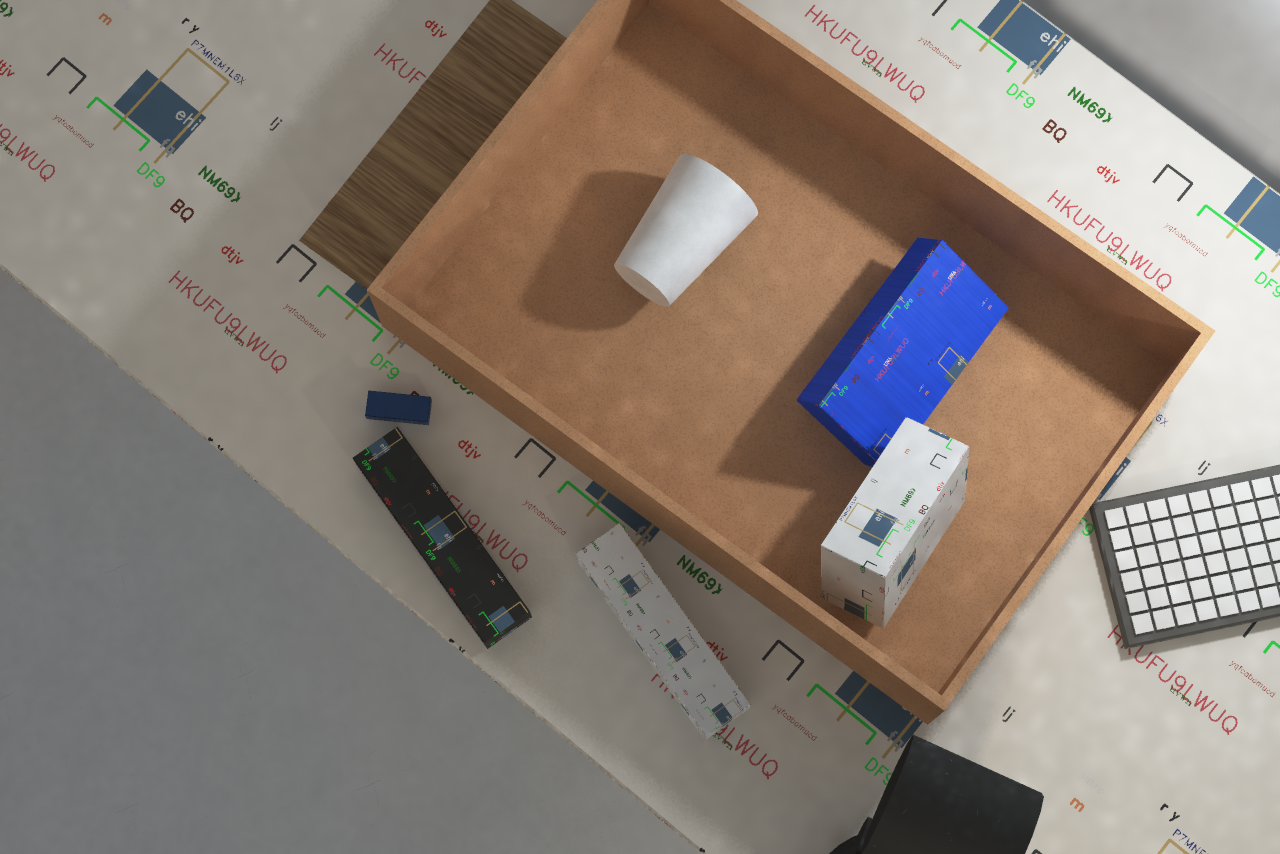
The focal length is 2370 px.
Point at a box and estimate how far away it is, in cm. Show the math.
Pixel: (442, 537)
Edges: (374, 442), (510, 632)
Apparent span = sqrt((510 - 374)**2 + (632 - 442)**2) = 234 px
True span ~ 20.6 cm
Distance = focal length * true span / apparent span = 2370 * 20.6 / 234 = 208.6 cm
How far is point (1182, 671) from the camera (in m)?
2.060
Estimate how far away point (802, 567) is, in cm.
207.9
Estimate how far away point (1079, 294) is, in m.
2.112
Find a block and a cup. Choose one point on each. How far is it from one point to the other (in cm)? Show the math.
Block: pixel (398, 407), depth ~ 210.1 cm
Cup: pixel (684, 230), depth ~ 206.3 cm
Difference in the image plane ~ 29.6 cm
Depth difference = 210.1 - 206.3 = 3.8 cm
Total distance = sqrt(difference in the image plane**2 + depth difference**2) = sqrt(29.6**2 + 3.8**2) = 29.8 cm
